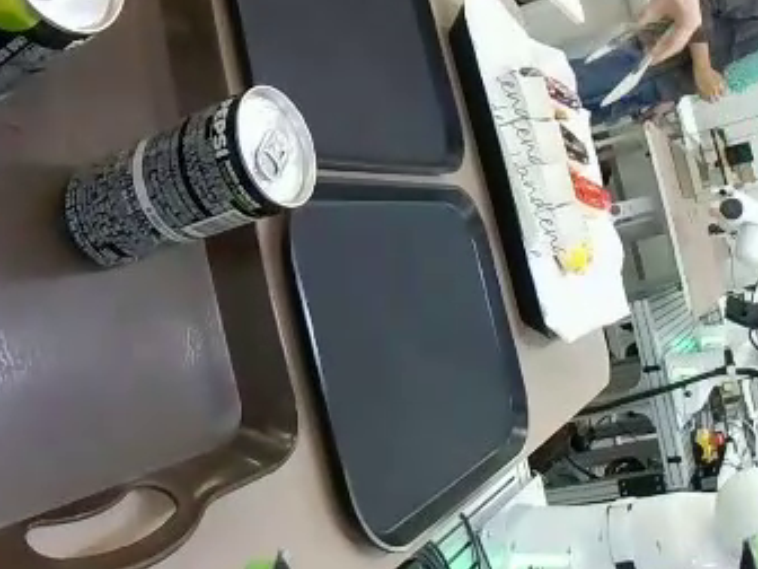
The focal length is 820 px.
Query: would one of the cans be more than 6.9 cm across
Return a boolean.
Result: false
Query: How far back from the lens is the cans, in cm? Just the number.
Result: 31.2
